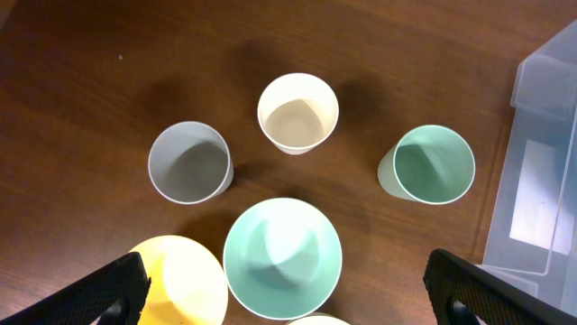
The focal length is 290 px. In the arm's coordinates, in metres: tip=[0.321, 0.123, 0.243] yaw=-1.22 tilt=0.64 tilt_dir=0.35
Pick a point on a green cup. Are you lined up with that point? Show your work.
Green cup: pixel (283, 253)
Spot straight below the gripper: (287, 231)
Error right in the image: about -0.004 m
Error up in the image: about -0.025 m
Image right, in the arm's axes = (cos(yaw), sin(yaw)) = (cos(-1.22), sin(-1.22)) = (0.344, -0.939)
Image up, in the arm's axes = (-sin(yaw), cos(yaw)) = (0.939, 0.344)
Move = error right * image right + error up * image up = -0.004 * (0.344, -0.939) + (-0.025) * (0.939, 0.344) = (-0.025, -0.005) m
Target = tip + move = (0.321, 0.123) + (-0.025, -0.005) = (0.296, 0.118) m
Distance to move = sqrt((-0.025)^2 + (-0.005)^2) = 0.025 m
Lined up (within 0.02 m)? 0.025 >= 0.02, so no
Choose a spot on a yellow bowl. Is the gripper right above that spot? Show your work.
Yellow bowl: pixel (187, 299)
Spot straight below the gripper: (287, 231)
Error right in the image: about -0.114 m
Error up in the image: about -0.078 m
Image right, in the arm's axes = (cos(yaw), sin(yaw)) = (cos(-1.22), sin(-1.22)) = (0.344, -0.939)
Image up, in the arm's axes = (-sin(yaw), cos(yaw)) = (0.939, 0.344)
Move = error right * image right + error up * image up = -0.114 * (0.344, -0.939) + (-0.078) * (0.939, 0.344) = (-0.112, 0.080) m
Target = tip + move = (0.321, 0.123) + (-0.112, 0.080) = (0.209, 0.203) m
Distance to move = sqrt((-0.112)^2 + 0.080^2) = 0.138 m
Lined up (within 0.02 m)? 0.138 >= 0.02, so no
